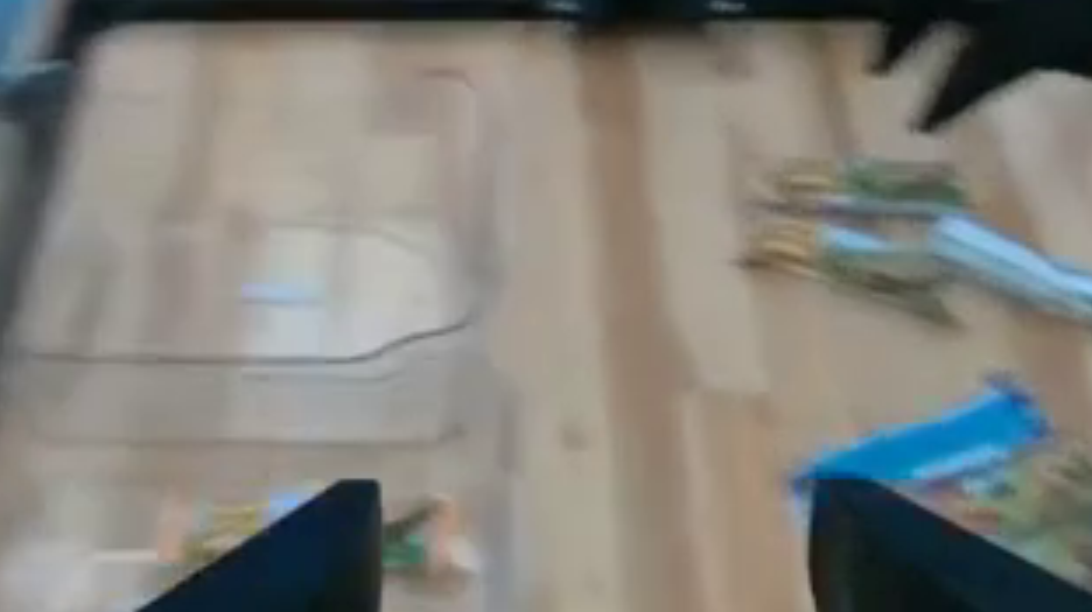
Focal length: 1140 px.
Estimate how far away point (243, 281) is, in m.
0.634
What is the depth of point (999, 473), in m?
0.550
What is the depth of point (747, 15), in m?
0.778
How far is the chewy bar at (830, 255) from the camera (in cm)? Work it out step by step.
True size ≈ 10.6 cm
Edges: (755, 232), (938, 288)
Apparent size = √((938 - 755)² + (288 - 232)²) = 191 px
Distance from the camera = focal length · true size / apparent size = 1140 · 10.6 / 191 = 63.3 cm
